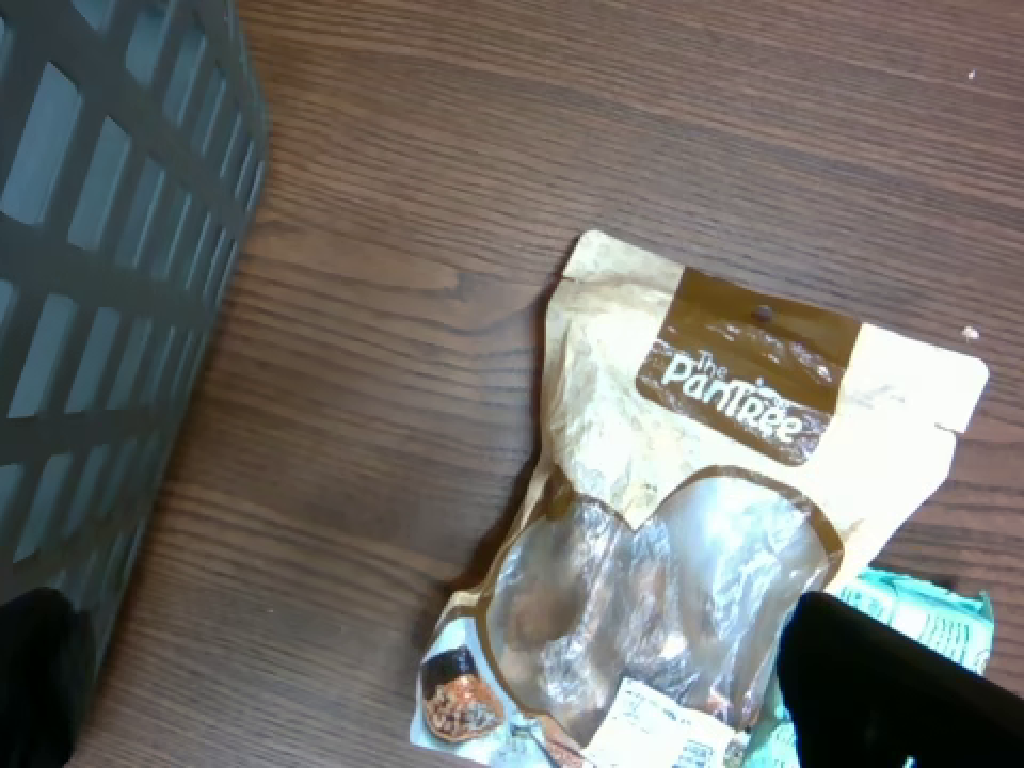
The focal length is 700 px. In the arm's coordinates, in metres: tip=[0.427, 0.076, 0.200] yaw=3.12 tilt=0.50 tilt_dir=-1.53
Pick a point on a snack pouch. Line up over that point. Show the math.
Snack pouch: at (690, 557)
Where the gripper would land: (424, 486)
Error right in the image: about 0.101 m
Error up in the image: about -0.023 m
Image right, in the arm's axes = (cos(yaw), sin(yaw)) = (cos(3.12), sin(3.12)) = (-1.000, 0.022)
Image up, in the arm's axes = (-sin(yaw), cos(yaw)) = (-0.022, -1.000)
Move = error right * image right + error up * image up = 0.101 * (-1.000, 0.022) + (-0.023) * (-0.022, -1.000) = (-0.100, 0.025) m
New position = tip + move = (0.427, 0.076) + (-0.100, 0.025) = (0.327, 0.101) m
Distance to move = sqrt((-0.100)^2 + 0.025^2) = 0.103 m
Lined up before the move (within 0.02 m)? 0.103 >= 0.02, so no
